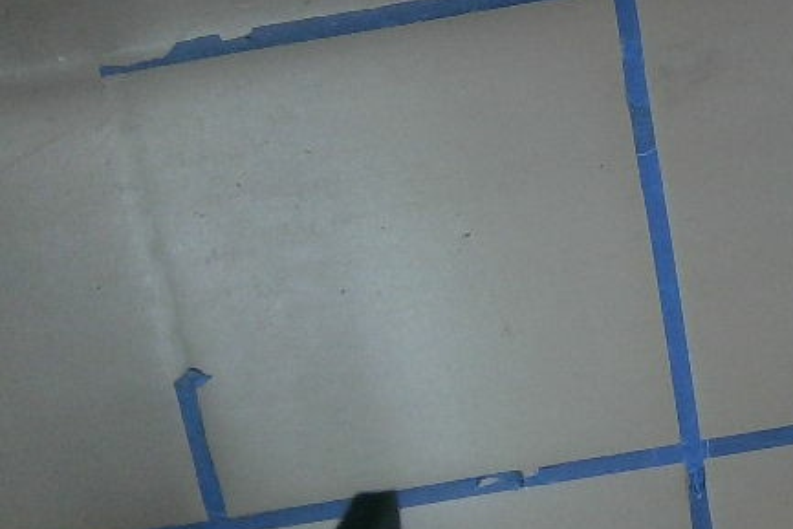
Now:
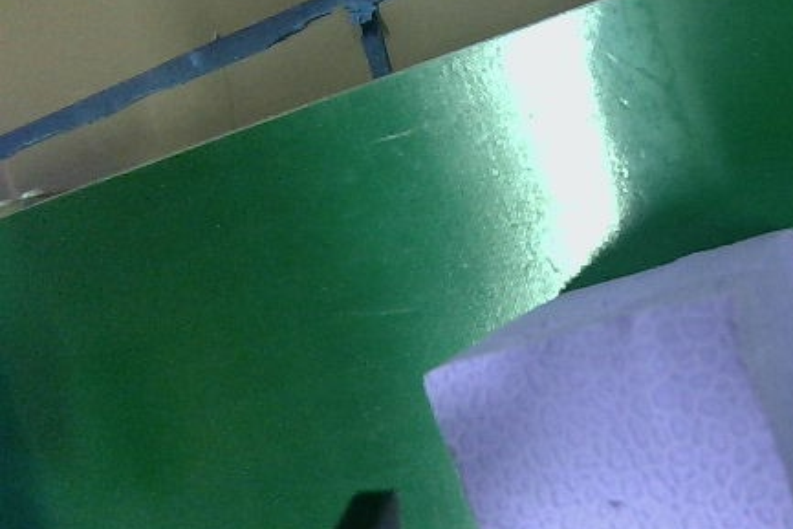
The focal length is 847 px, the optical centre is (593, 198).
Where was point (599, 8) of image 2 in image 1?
out of view
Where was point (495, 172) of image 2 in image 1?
out of view
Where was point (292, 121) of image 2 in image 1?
out of view
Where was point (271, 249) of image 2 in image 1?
out of view
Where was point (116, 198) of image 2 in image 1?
out of view
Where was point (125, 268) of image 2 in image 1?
out of view
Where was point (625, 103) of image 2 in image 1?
out of view
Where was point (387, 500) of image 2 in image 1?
on the gripper
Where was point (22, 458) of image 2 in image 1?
out of view
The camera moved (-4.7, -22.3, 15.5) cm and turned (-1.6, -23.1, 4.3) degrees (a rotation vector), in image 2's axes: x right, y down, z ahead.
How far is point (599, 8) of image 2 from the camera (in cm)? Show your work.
In image 1: out of view, so can't triangulate
Depth ~ 18.5 cm
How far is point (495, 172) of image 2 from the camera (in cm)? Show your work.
In image 1: out of view, so can't triangulate
Depth ~ 20.3 cm
